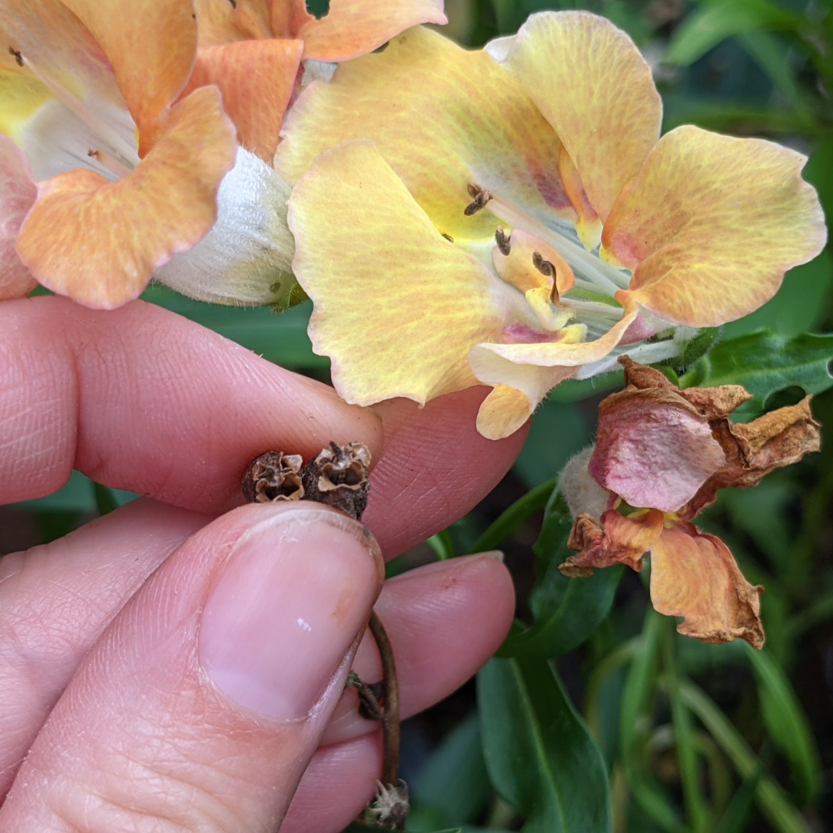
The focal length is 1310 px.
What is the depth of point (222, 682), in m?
0.101
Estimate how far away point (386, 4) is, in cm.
10.5
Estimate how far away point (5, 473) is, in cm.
11.4
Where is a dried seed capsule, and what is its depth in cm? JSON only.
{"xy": [339, 477], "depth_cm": 10.2}
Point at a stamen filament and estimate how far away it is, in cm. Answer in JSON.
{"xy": [561, 246], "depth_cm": 11.0}
